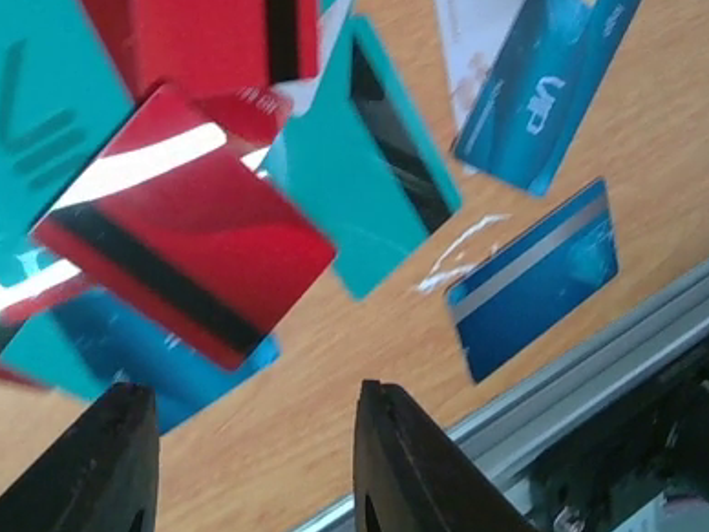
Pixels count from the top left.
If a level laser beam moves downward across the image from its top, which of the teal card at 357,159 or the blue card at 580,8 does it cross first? The blue card.
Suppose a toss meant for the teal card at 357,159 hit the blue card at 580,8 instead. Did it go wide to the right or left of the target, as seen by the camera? Right.
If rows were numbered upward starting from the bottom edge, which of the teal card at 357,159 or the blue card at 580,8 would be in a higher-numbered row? The blue card.
